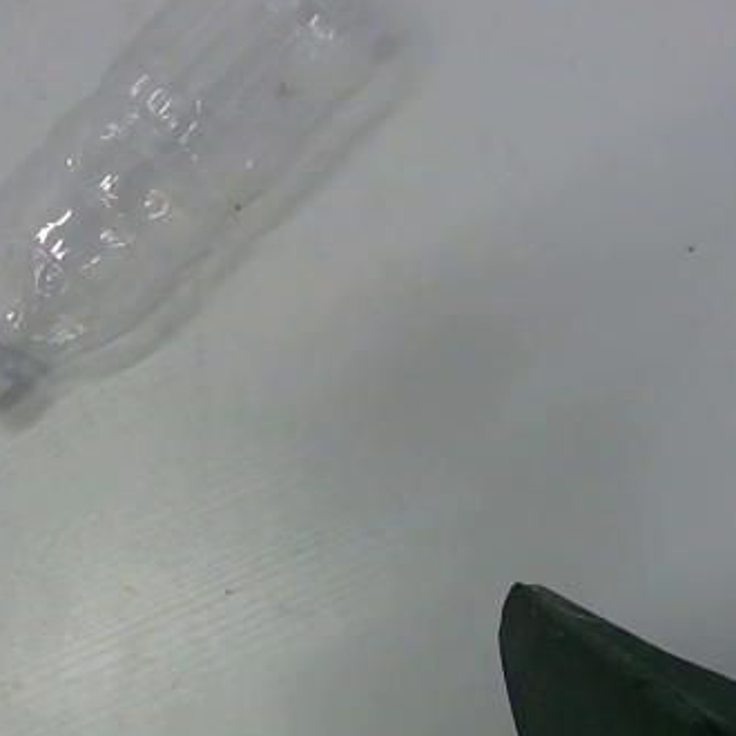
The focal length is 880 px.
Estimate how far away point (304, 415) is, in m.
0.322
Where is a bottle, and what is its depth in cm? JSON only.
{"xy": [212, 101], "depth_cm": 31.3}
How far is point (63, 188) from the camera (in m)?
0.294
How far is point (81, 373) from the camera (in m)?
0.339
